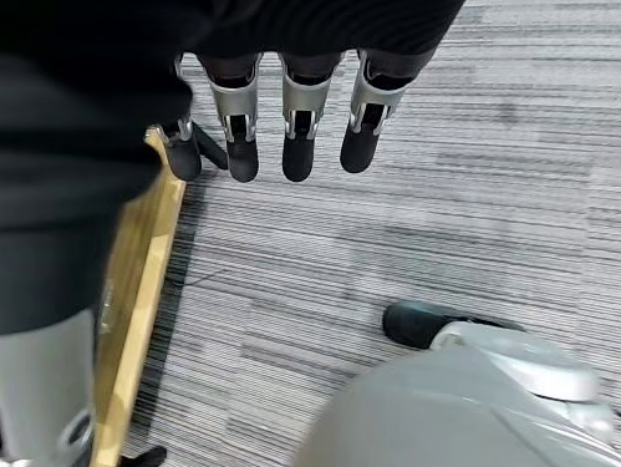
Question: 100 centimetres: is the point at (556, 52) farther than that from the camera?
Answer: no

Question: Looking at this photo, what's the depth of the point at (202, 189)? A rough figure will do.
Answer: 73 centimetres

Question: Quick one: how much further out is the point at (611, 319) than the point at (538, 460)? A rough figure will do.
Answer: 37 centimetres

